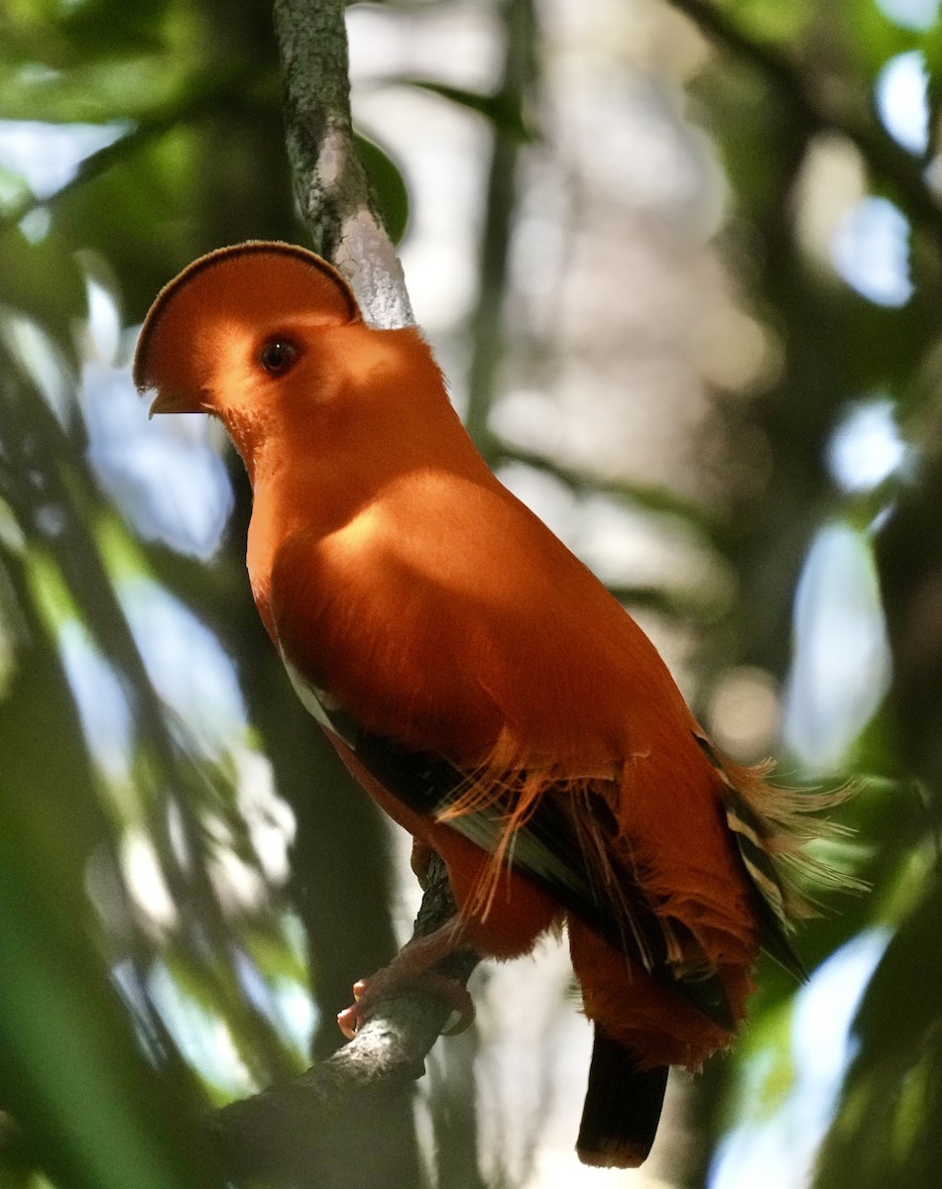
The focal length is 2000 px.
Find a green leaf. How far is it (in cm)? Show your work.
Pixel: (386, 185)
Edge pixels: (358, 132), (404, 234)
Size in the image = sqrt((404 - 358)^2 + (234 - 132)^2) = 112 px
Actual size ≈ 3.8 cm
Depth = focal length * actual size / size in the image = 2000 * 3.8 / 112 = 67.9 cm
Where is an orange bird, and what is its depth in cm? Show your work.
Pixel: (484, 678)
Edge pixels: (206, 257), (720, 1041)
Size in the image = sqrt((720 - 206)^2 + (1041 - 257)^2) = 937 px
Actual size ≈ 23.2 cm
Depth = focal length * actual size / size in the image = 2000 * 23.2 / 937 = 49.5 cm
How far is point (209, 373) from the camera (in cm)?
53.4
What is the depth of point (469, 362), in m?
0.758
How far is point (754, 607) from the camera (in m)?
0.731
